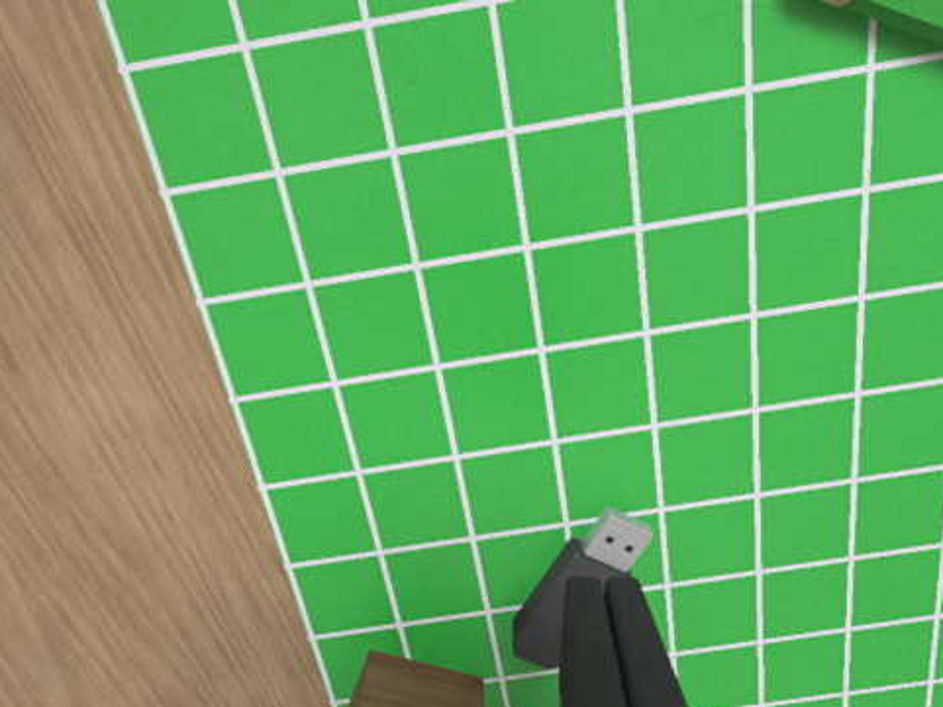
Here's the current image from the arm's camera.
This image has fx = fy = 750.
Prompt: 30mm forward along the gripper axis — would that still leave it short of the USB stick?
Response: Yes.

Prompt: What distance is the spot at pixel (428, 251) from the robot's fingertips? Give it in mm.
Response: 78

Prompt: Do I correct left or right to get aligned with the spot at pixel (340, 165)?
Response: left

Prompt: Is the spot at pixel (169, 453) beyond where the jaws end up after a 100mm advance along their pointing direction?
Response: No.

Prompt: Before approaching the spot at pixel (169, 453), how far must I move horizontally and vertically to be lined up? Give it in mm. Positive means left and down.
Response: 90, -6

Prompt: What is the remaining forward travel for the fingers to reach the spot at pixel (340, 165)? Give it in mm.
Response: 49

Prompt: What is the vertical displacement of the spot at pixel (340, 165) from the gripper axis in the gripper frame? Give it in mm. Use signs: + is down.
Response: -69

